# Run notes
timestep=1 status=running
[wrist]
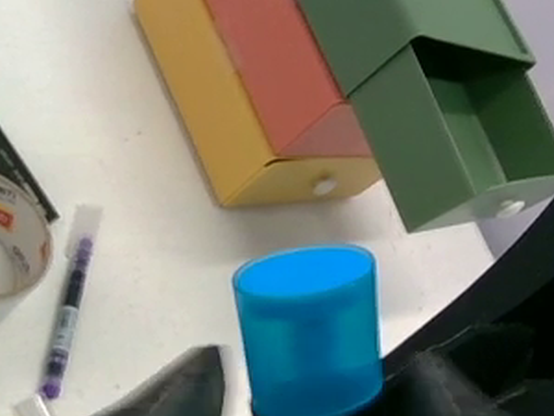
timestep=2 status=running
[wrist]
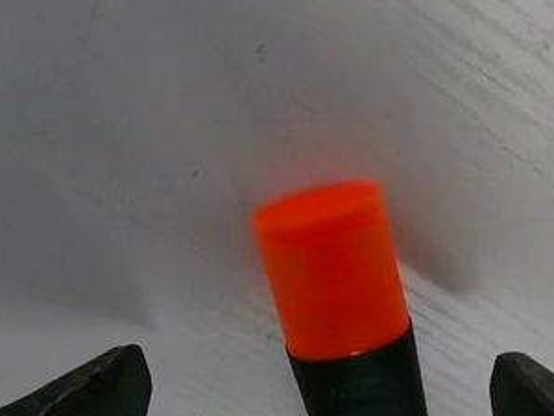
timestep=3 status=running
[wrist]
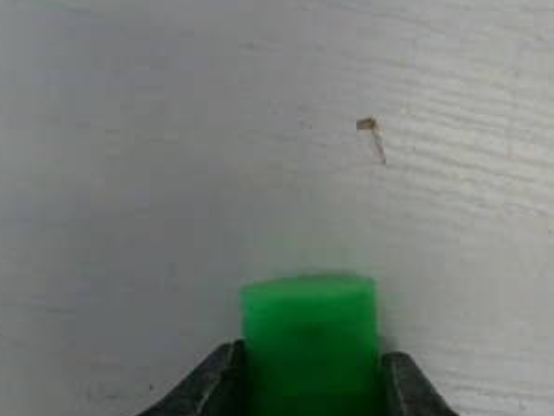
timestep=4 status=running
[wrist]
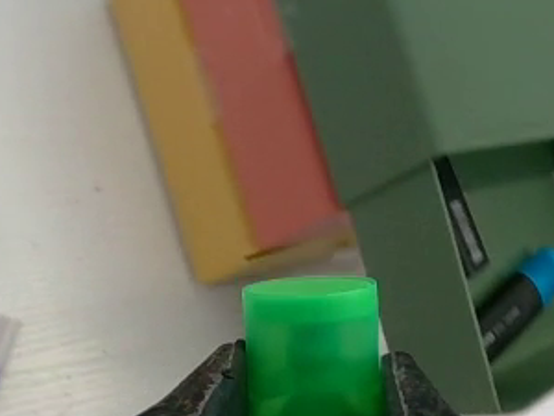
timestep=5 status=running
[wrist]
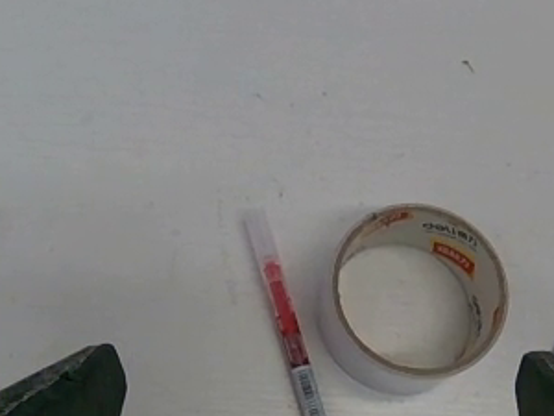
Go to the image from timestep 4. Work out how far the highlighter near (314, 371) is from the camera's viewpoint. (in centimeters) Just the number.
12.9
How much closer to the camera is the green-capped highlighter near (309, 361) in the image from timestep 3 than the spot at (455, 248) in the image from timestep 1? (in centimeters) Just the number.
67.5
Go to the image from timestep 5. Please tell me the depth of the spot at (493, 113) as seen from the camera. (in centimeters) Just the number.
41.8
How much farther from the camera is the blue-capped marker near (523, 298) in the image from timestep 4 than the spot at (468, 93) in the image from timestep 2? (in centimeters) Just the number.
22.8
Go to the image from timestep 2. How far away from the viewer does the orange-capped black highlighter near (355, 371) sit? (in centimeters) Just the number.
14.9
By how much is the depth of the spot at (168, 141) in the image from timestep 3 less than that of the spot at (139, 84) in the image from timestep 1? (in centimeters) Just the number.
46.8
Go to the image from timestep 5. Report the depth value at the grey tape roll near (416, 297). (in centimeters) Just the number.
36.9
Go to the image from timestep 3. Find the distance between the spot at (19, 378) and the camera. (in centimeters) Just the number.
14.9
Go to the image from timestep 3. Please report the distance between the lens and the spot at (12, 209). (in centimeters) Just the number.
14.5
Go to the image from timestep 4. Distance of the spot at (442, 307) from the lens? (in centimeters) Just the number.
29.6
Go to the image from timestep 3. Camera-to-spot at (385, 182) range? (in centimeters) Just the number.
14.2
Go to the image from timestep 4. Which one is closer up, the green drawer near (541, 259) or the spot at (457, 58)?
spot at (457, 58)
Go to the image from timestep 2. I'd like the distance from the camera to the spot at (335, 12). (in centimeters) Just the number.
13.8
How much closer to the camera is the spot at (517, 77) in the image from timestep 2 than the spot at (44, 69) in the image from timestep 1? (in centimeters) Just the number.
41.2
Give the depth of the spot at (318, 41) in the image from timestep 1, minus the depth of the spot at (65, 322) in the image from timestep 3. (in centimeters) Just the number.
36.5
